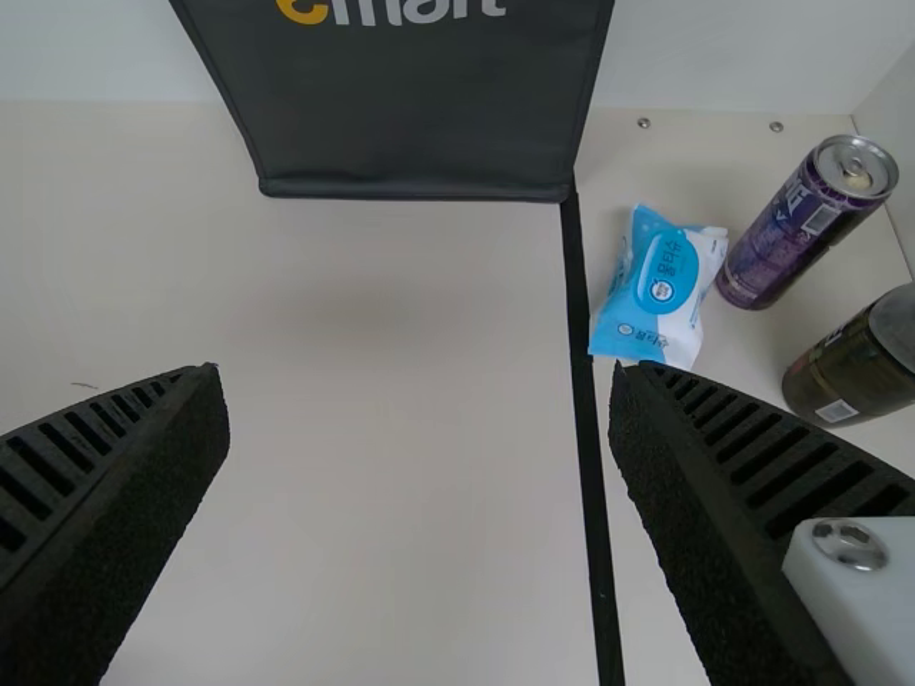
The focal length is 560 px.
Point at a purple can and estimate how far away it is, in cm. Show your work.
Position in the image: (799, 225)
Edge pixels: (724, 298), (878, 145)
Size in the image = sqrt((878 - 724)^2 + (298 - 145)^2) = 217 px
True size ≈ 15.8 cm
Depth = focal length * true size / size in the image = 560 * 15.8 / 217 = 40.8 cm
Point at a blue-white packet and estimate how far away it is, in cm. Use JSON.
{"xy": [665, 286], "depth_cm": 44.2}
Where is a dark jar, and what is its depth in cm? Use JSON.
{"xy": [864, 356], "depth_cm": 37.5}
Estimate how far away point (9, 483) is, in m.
0.08
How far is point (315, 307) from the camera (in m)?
0.49
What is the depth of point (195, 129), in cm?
57.6
